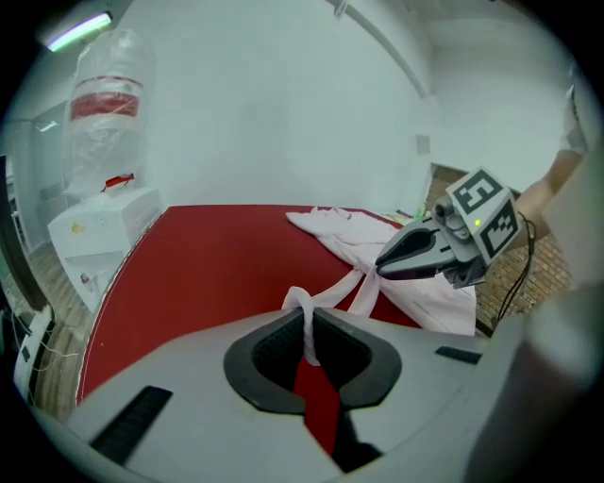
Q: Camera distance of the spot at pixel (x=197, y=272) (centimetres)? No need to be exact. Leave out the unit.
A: 20
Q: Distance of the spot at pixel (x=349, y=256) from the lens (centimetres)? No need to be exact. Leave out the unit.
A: 30
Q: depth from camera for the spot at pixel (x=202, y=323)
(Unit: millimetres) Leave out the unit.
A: 130
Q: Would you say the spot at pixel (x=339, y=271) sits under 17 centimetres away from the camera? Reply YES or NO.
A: NO
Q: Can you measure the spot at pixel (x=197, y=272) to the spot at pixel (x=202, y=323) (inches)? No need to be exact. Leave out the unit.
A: 4
